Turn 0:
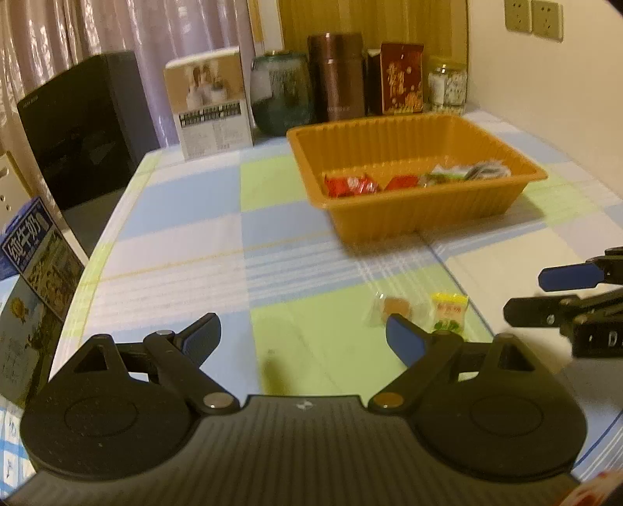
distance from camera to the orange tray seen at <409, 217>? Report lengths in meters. It's about 0.262 m away.
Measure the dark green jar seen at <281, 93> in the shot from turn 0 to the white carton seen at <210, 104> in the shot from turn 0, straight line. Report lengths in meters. I'd say 0.131 m.
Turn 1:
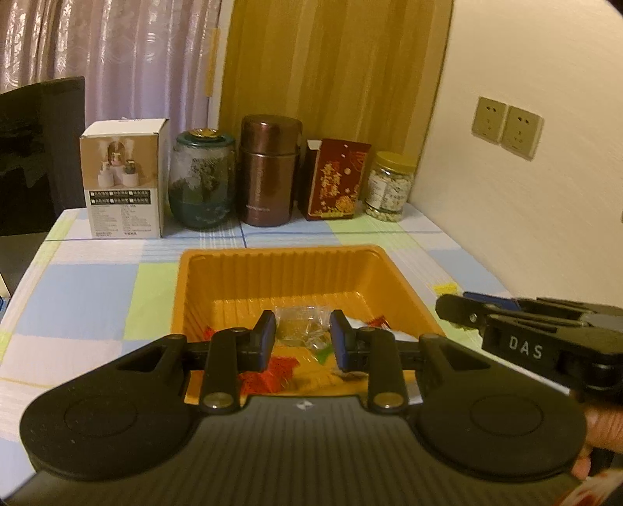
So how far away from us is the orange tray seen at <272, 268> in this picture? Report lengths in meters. Around 0.370 m.
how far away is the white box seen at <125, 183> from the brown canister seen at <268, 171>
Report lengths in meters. roughly 0.244 m
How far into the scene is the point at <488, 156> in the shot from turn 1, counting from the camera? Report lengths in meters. Depth: 0.503 m.
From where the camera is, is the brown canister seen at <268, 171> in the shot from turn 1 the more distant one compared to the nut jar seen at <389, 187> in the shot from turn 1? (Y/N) N
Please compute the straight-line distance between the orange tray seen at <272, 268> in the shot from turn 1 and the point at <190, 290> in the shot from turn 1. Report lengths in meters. Straight line: 0.112 m.
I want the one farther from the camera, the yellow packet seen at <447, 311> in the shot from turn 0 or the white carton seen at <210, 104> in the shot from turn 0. The white carton.
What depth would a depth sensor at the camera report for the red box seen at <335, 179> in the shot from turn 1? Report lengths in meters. 0.546 m.
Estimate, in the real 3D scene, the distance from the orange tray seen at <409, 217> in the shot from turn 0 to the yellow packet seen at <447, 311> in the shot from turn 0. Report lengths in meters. Best guess: 0.101 m.
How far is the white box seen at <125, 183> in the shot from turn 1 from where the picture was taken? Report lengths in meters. About 0.380 m.
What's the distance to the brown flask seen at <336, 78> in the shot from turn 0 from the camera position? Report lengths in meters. 0.491 m from the camera.
